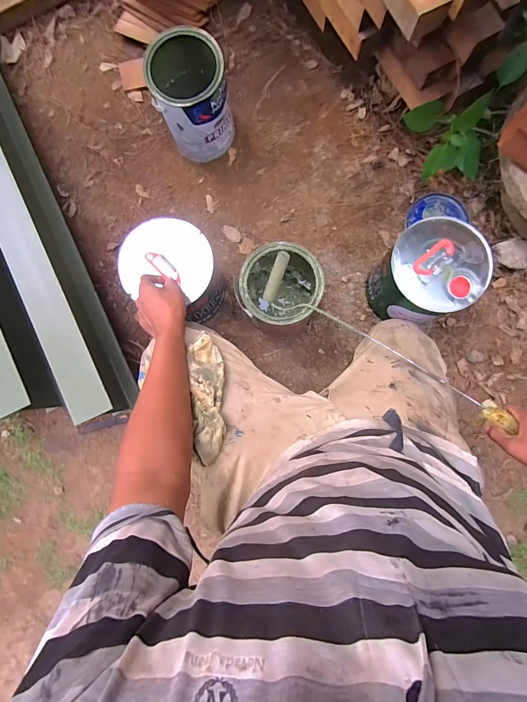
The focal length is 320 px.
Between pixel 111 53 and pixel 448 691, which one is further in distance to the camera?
pixel 111 53

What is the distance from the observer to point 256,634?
7.48 inches

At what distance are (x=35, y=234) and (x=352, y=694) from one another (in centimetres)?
77.2

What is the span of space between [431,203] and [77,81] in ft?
3.296

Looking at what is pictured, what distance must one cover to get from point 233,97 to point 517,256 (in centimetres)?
81.4

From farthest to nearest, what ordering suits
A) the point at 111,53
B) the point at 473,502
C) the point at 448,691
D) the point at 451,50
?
the point at 111,53 → the point at 451,50 → the point at 473,502 → the point at 448,691

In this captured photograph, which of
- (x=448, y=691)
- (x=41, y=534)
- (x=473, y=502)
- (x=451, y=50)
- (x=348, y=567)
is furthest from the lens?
(x=41, y=534)

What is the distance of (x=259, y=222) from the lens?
0.831m

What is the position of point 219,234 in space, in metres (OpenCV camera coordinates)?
(-0.113, -0.302, 0.837)

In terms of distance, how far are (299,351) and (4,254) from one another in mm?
642

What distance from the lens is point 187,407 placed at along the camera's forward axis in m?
0.464

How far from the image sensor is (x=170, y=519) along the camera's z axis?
0.975 ft

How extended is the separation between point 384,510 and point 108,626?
0.228m

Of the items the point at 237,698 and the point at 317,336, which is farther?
the point at 317,336

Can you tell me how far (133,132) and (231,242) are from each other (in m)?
0.406

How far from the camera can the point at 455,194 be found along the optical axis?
2.686ft

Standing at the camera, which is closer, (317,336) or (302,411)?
(302,411)

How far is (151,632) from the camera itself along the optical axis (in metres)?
0.205

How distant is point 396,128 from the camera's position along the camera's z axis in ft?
2.678

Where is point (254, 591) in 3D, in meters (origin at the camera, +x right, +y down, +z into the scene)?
(-0.006, 0.164, 0.220)

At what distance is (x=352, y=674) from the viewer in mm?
164

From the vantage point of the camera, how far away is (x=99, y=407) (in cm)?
58.1

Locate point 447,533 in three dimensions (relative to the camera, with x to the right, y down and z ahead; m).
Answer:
(0.165, 0.164, 0.291)
